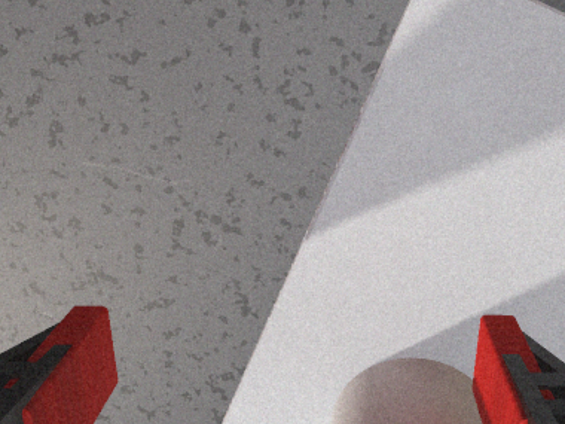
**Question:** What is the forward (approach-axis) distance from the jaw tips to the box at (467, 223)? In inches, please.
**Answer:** 0.9 inches

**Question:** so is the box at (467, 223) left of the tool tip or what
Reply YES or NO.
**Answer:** NO

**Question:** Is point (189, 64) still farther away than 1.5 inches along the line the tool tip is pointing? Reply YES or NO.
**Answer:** YES

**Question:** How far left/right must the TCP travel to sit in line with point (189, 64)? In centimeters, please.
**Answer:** 3.4 centimeters to the left

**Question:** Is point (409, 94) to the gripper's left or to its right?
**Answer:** right

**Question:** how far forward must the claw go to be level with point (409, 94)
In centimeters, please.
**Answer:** 2.5 centimeters

